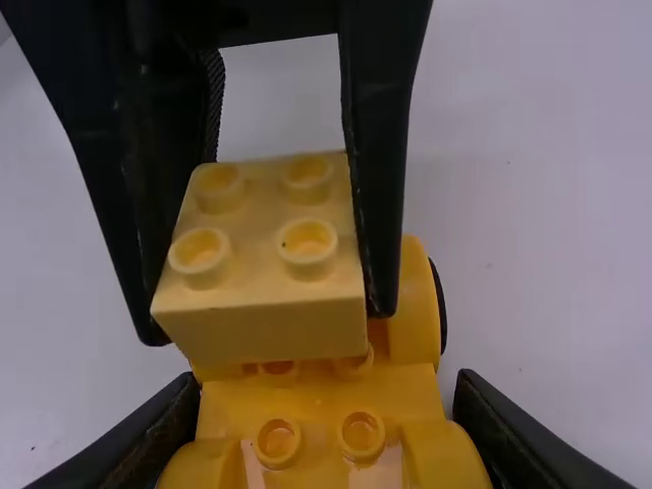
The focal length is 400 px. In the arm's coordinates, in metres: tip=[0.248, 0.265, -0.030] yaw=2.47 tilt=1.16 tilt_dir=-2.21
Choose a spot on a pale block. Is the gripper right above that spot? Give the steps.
Pale block: pixel (267, 323)
Going straight down, the gripper lands at: (330, 395)
Error right in the picture: about -0.006 m
Error up in the picture: about -0.002 m
Picture right, in the arm's axes = (cos(yaw), sin(yaw)) = (cos(2.47), sin(2.47)) = (-0.783, 0.622)
Picture up, in the arm's axes = (-sin(yaw), cos(yaw)) = (-0.622, -0.783)
Move = error right * picture right + error up * picture up = -0.006 * (-0.783, 0.622) + (-0.002) * (-0.622, -0.783) = (0.006, -0.002) m
Goal = tip + move = (0.248, 0.265) + (0.006, -0.002) = (0.254, 0.263) m
Length of the move = sqrt(0.006^2 + (-0.002)^2) = 0.006 m
Lined up (within 0.02 m)? 0.006 < 0.02, so yes
